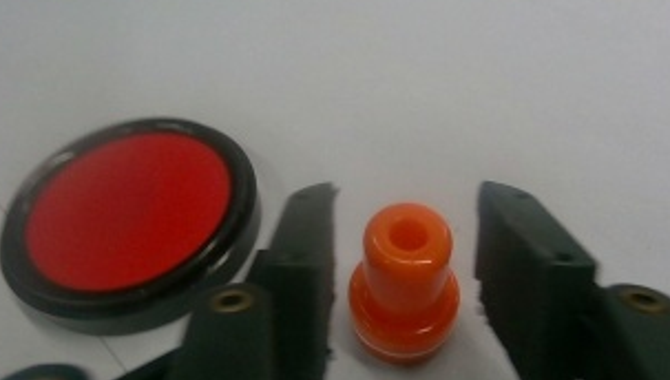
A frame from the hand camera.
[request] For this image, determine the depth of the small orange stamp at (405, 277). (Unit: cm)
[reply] 9.2
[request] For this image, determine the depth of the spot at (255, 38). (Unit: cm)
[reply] 20.9
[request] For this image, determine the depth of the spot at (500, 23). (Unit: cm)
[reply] 20.5
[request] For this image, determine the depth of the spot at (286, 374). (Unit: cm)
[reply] 7.3
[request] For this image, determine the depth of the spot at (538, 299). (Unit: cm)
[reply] 7.0
